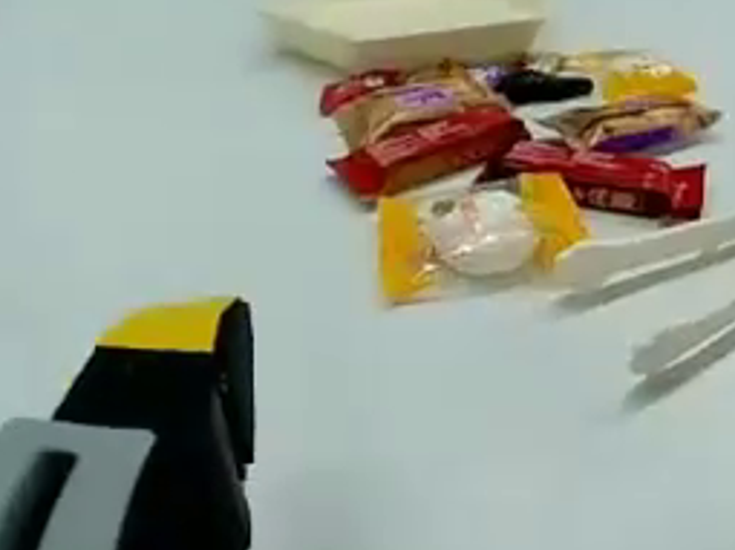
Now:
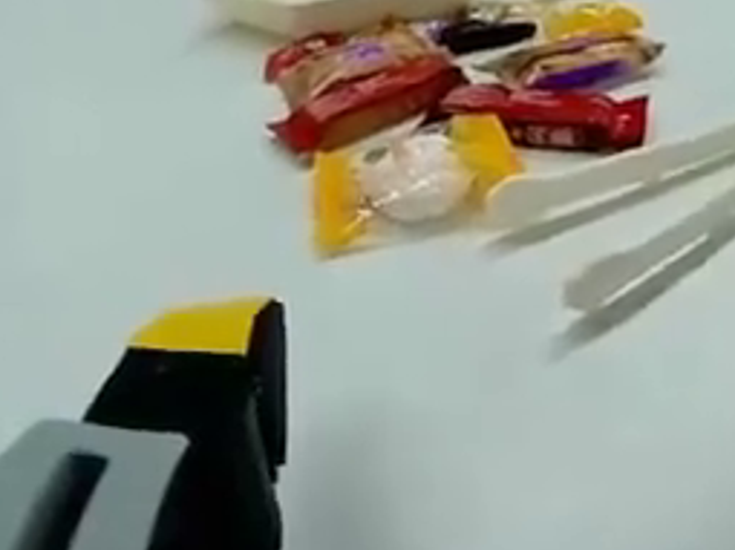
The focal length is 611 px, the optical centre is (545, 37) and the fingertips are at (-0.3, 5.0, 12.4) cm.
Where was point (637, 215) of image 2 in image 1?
[693, 283]
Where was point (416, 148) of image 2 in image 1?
[484, 204]
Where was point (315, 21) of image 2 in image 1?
[373, 57]
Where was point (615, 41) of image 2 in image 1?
[672, 106]
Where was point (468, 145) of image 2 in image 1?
[535, 205]
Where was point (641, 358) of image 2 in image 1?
[696, 424]
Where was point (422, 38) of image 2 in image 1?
[480, 85]
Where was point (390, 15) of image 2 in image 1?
[448, 58]
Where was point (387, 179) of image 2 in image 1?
[455, 234]
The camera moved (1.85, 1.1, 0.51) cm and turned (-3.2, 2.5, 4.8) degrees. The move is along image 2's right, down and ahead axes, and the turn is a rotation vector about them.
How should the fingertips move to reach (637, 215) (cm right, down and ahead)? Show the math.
In image 1: (693, 283)
Lens distortion: too large to triangulate
Estimated depth: about 19.6 cm
Right of the camera: about 3.1 cm
Down from the camera: about 5.9 cm
From the fingertips = (right, down, depth) - fingertips = (3.1, 5.9, 19.6) - (-0.3, 5.0, 12.4) = (3.4, 0.9, 7.2) cm
Between the fingers? no
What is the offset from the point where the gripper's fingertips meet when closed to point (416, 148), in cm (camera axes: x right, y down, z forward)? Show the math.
In image 1: (484, 204)
Lens distortion: small
With the camera's turn undone = (484, 204) rotated by (3.2, -2.5, -4.8) degrees = (471, 174)
Disparity in x = 471 - 416 = 55 px
Pixels from centre = 471 - 545 = -74 px
Depth = (focal length * move right - pixels from centre * move ahead) / disparity = (611 * 1.85 - (-74) * 0.51) / 55 = (1130.35 - (-37.74)) / 55 = 1168.09 / 55 = 21.2 cm
Right of the camera: about -4.6 cm
Down from the camera: about 4.0 cm
From the fingertips = (right, down, depth) - fingertips = (-4.6, 4.0, 21.2) - (-0.3, 5.0, 12.4) = (-4.3, -1.0, 8.8) cm
Between the fingers? no
